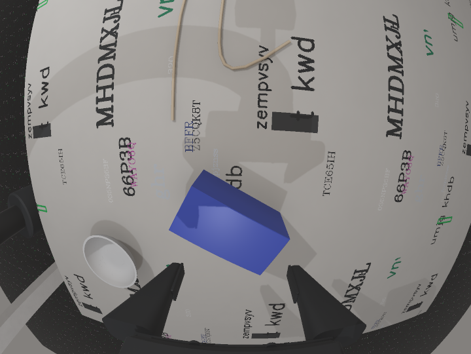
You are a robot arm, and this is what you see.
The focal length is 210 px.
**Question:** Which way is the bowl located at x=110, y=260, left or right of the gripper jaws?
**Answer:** Left

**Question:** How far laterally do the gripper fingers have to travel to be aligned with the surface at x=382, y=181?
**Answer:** Right: 18.1 cm

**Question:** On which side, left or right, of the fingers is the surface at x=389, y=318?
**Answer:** Right

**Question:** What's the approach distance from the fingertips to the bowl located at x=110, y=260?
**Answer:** Approx. 9.6 cm

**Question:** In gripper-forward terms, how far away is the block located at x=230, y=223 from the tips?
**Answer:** Approx. 4.0 cm

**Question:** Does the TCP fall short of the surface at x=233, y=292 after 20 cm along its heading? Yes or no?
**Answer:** No

